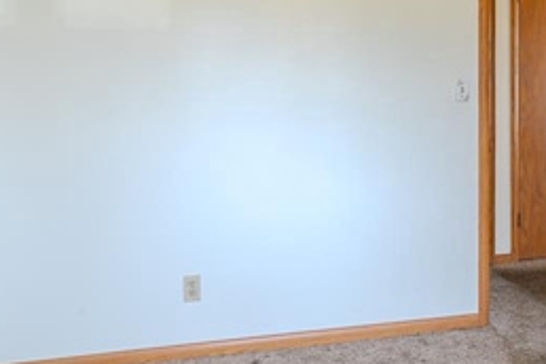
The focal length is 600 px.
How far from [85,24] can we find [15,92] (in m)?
0.39

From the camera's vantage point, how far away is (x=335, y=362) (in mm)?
2739

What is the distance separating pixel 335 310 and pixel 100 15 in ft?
5.53

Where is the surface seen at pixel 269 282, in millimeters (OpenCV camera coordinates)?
(16, 445, 2919)

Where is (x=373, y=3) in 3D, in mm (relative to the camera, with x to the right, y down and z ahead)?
(477, -850, 2745)

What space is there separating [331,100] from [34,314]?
1.51 metres

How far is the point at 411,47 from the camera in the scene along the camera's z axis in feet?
9.14

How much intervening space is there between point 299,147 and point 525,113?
195cm

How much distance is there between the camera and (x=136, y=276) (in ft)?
9.47

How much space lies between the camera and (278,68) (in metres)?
2.78

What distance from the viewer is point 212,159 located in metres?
2.83

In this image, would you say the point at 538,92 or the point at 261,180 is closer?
the point at 261,180

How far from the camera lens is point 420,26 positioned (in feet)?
9.09

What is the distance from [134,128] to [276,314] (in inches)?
41.5

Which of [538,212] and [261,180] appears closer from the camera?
[261,180]

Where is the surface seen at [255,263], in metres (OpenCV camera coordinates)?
(-0.05, 0.36, 2.91)

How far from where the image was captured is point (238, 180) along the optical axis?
285 centimetres

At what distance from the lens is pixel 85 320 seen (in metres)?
2.90

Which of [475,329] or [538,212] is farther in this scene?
[538,212]

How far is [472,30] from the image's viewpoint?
110 inches

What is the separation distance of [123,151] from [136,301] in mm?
653
